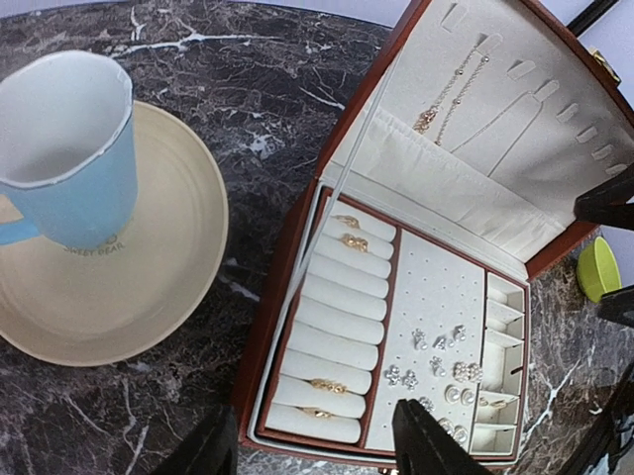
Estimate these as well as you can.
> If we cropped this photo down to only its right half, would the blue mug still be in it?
no
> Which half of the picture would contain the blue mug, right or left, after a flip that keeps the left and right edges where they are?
left
